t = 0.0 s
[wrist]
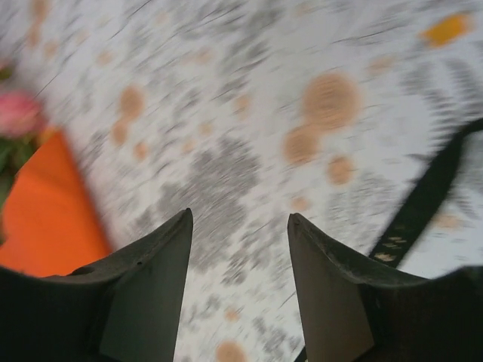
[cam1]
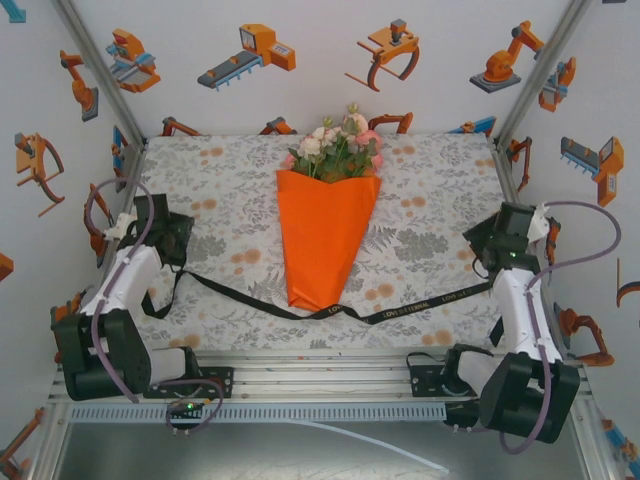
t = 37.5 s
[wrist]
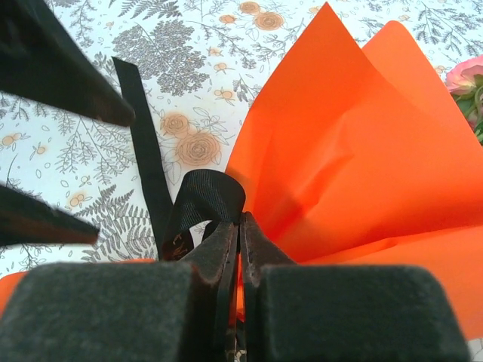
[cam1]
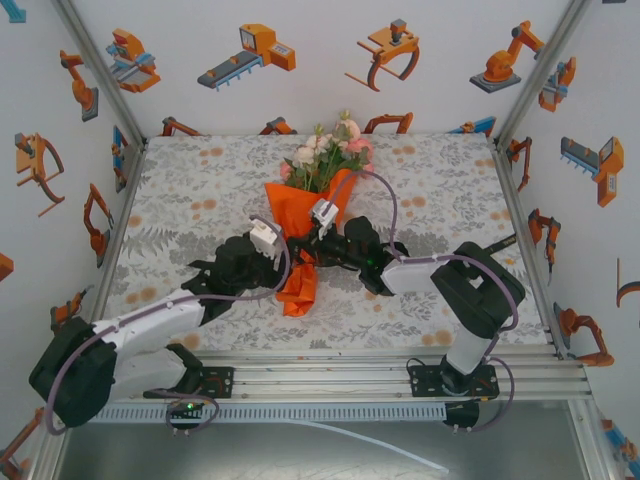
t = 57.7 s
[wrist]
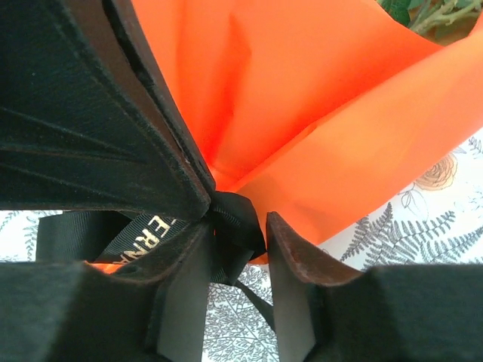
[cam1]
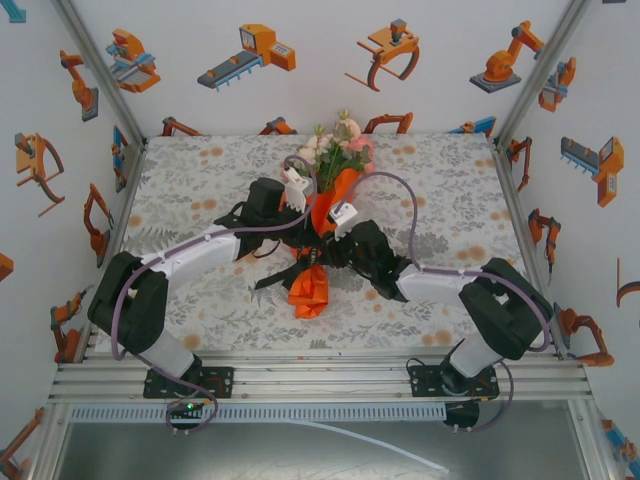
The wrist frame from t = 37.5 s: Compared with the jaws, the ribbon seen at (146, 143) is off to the left.
